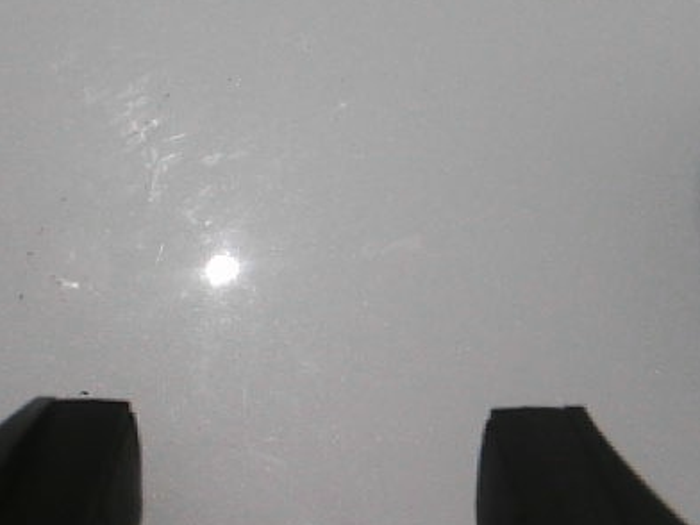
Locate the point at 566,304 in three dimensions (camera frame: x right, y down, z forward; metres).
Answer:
(0.087, 0.017, 0.357)

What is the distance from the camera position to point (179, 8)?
43.9 centimetres

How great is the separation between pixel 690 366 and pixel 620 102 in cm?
13.1

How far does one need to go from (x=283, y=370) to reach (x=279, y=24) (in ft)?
0.610

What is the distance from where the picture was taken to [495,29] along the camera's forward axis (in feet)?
1.418

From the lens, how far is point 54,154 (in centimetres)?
39.3

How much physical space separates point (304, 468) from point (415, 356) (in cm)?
6.2

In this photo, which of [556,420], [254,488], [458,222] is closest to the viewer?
[556,420]

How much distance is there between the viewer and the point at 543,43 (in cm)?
42.7

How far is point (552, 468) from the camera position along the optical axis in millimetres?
99

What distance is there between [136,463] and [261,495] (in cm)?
21.3

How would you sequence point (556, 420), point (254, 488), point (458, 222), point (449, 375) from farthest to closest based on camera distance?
point (458, 222), point (449, 375), point (254, 488), point (556, 420)

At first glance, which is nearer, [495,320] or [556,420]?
[556,420]

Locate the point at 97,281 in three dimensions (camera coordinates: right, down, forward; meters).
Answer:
(-0.105, 0.008, 0.360)

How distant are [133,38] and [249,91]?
6.9cm

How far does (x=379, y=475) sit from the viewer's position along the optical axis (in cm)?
32.1

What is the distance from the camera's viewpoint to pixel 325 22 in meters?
0.435

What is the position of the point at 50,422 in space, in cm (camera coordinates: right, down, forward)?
(-3.6, 1.9, 10.4)

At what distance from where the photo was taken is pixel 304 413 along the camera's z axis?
0.332 m

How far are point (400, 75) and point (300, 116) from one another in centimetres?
5.3

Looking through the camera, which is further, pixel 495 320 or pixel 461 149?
pixel 461 149

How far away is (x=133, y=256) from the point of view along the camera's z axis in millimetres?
366

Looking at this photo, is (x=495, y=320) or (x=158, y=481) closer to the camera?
(x=158, y=481)
